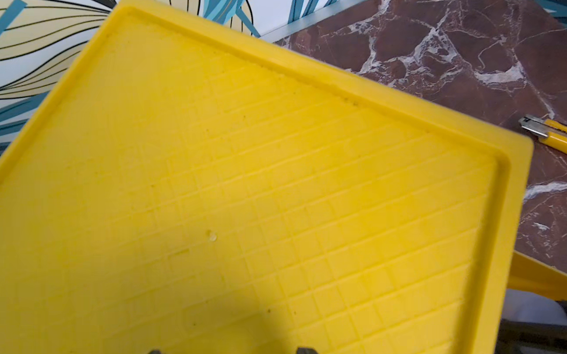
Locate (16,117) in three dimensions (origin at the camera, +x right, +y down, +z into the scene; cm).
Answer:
(-34.0, -7.3, 32.6)

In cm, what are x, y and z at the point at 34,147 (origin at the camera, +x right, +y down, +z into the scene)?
(-11.1, -1.3, 11.5)

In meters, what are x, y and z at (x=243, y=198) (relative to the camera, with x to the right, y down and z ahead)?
(-0.017, 0.008, 0.120)

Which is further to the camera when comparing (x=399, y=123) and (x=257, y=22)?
(x=257, y=22)

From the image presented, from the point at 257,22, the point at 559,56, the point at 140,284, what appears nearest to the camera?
the point at 140,284

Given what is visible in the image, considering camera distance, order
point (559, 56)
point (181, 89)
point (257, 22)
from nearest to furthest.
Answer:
point (181, 89)
point (257, 22)
point (559, 56)

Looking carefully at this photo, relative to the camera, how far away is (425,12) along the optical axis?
0.49m

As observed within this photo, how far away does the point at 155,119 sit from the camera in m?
0.13

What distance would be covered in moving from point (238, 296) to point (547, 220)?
0.42 metres

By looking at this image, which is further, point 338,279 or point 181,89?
point 181,89

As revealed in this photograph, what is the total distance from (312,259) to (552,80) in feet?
1.66

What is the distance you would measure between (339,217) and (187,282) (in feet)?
0.21

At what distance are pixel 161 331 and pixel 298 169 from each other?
0.261ft

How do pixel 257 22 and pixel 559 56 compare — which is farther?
pixel 559 56

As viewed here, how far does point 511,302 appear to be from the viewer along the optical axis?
7.38 inches

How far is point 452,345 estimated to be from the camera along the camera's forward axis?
109 mm

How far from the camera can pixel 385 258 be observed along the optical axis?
0.12 metres

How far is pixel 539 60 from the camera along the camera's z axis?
47.6 cm

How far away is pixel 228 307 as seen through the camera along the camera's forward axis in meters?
0.10

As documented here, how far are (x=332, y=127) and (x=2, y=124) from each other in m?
0.42

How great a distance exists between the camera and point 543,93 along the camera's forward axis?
0.46 meters

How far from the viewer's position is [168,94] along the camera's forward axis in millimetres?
133

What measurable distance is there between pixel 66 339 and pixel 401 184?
140 millimetres
